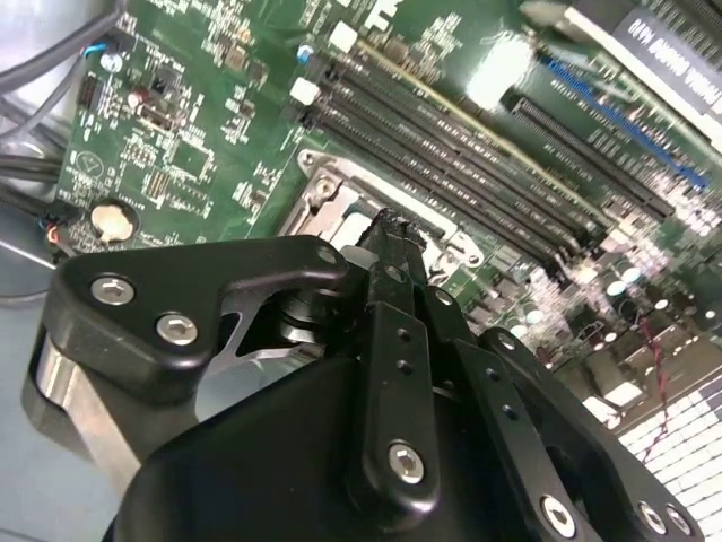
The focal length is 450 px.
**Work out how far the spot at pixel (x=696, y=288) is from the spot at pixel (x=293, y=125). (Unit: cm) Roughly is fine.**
Around 21 centimeters.

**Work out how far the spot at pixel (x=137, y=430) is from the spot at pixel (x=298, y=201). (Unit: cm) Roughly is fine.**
Around 15 centimeters.

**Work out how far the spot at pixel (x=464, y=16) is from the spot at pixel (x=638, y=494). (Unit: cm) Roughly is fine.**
Around 16 centimeters.

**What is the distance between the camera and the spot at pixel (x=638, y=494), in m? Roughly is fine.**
Around 0.08 meters.

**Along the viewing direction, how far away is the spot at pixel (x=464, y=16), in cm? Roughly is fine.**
Around 17 centimeters.

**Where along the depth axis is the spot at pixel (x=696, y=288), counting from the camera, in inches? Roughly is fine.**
Around 9 inches.

